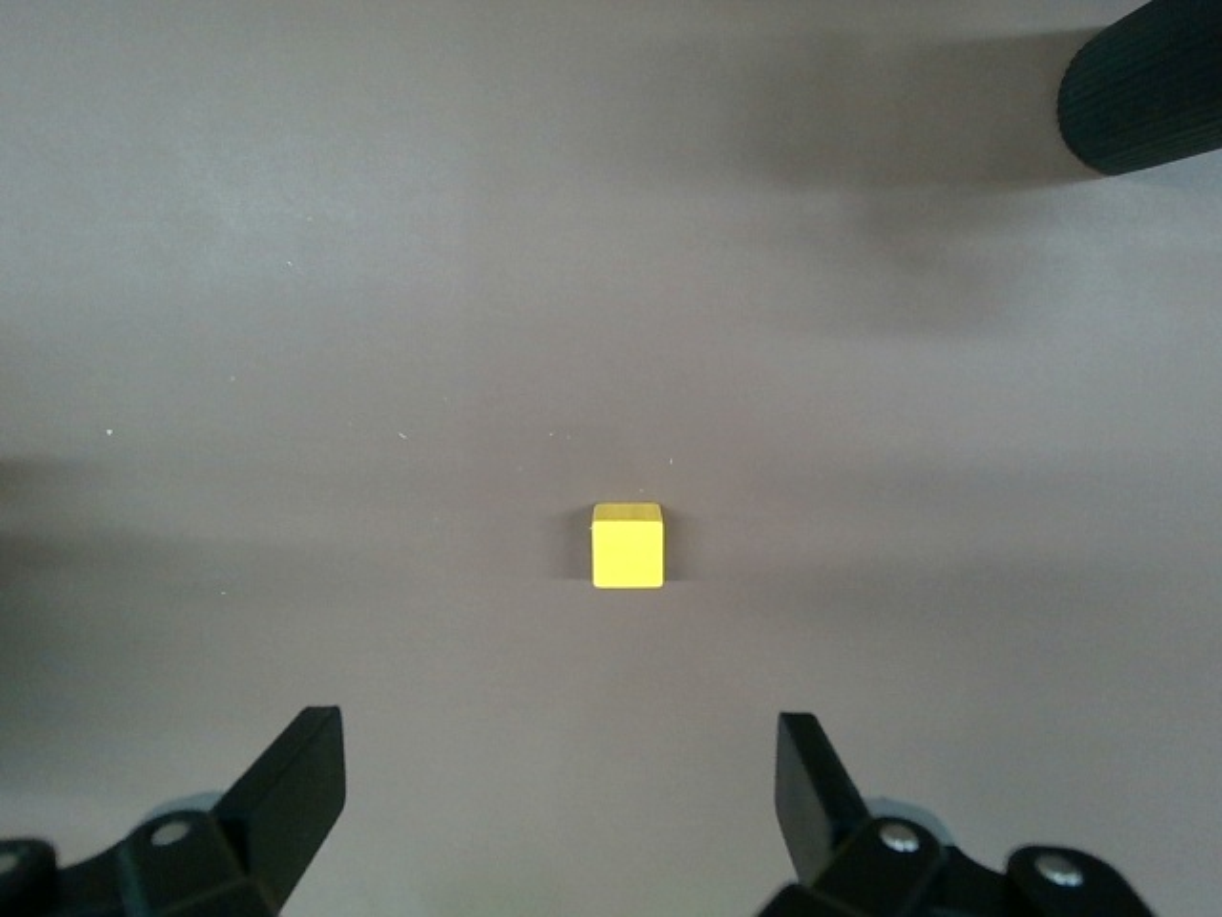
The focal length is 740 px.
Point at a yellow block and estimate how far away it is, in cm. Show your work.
Pixel: (625, 533)
Edges: (628, 505), (628, 587)
Size in pixels = 587 - 505 = 82 px
Actual size ≈ 5.8 cm
Distance from the camera = focal length × actual size / size in pixels = 740 × 5.8 / 82 = 52.3 cm
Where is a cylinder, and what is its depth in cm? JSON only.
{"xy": [1138, 104], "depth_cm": 41.3}
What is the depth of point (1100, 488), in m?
0.552
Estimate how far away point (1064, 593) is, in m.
0.570
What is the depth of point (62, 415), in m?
0.548
